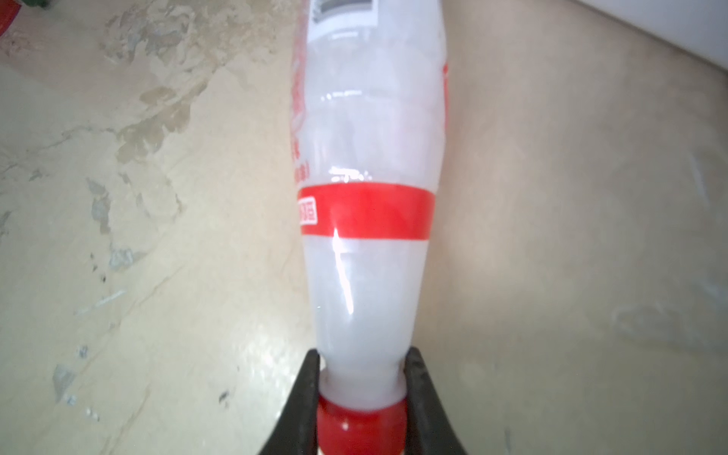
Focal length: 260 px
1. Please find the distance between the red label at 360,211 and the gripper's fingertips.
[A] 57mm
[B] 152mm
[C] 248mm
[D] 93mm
A
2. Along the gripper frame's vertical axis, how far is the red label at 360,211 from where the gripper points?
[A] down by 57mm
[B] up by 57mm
B
